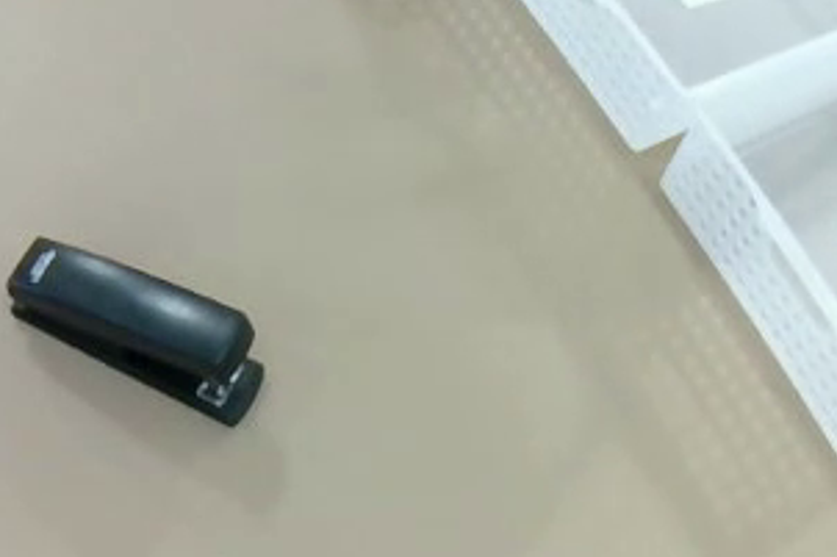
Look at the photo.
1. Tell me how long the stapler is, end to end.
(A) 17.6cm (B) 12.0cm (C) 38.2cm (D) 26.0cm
B
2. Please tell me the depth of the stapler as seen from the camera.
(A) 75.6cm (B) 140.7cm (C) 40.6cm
C
